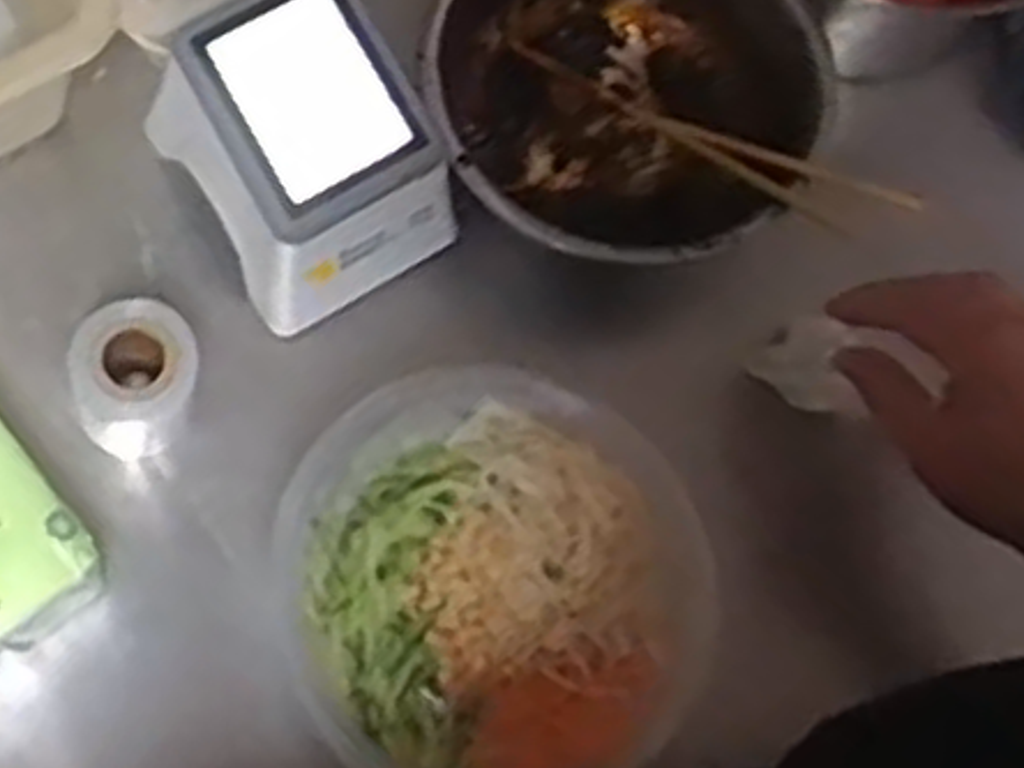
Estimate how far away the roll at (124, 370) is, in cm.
62.8
